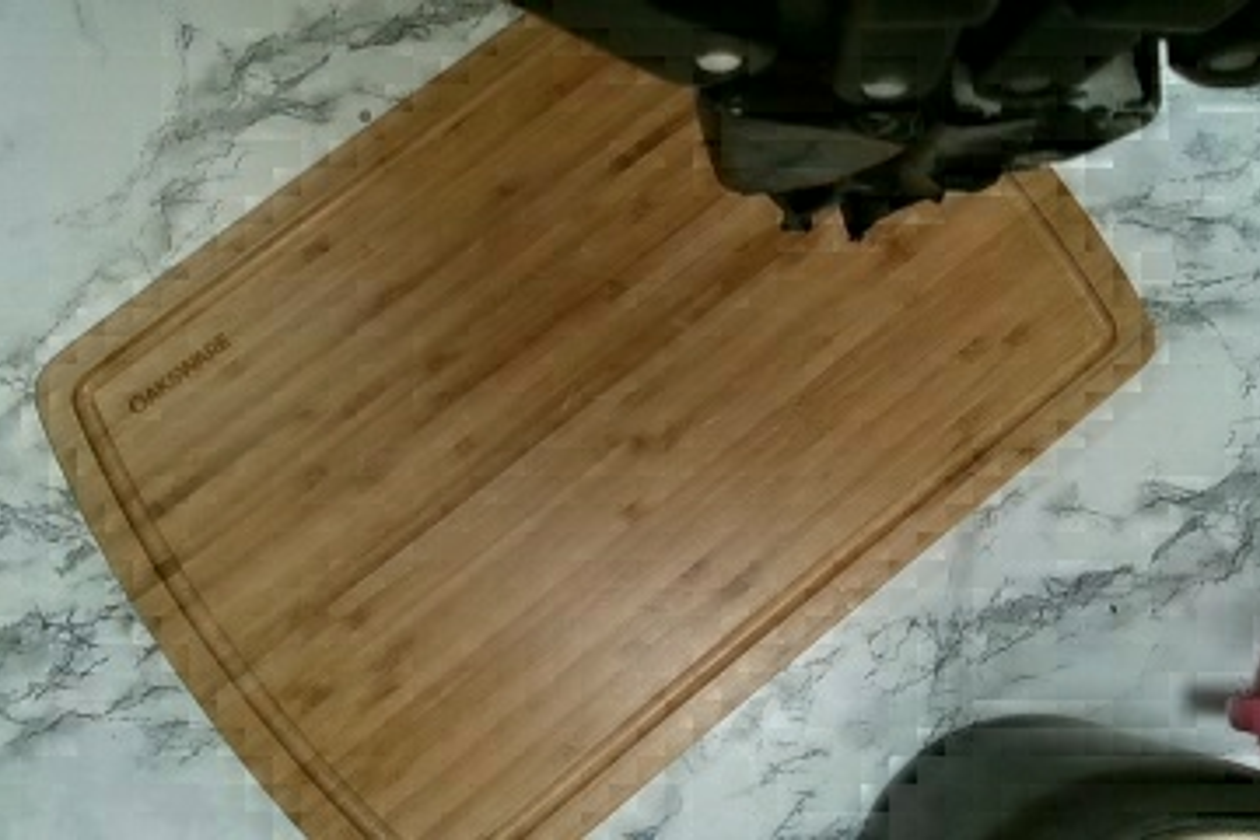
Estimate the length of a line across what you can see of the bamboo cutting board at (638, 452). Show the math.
True span: about 29.6 cm
Endpoints: (388, 113), (791, 660)
Span in pixels = sqrt((791 - 388)^2 + (660 - 113)^2) = 679 px
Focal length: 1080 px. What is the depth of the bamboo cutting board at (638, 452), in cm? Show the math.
Distance from the camera = focal length * true span / span in pixels = 1080 * 29.6 / 679 = 47.1 cm
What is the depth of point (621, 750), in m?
0.438
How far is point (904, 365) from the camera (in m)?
0.462
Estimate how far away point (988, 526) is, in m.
0.461
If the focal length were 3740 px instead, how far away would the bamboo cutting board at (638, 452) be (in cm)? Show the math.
Distance from the camera = focal length * true span / span in pixels = 3740 * 29.6 / 679 = 163.0 cm
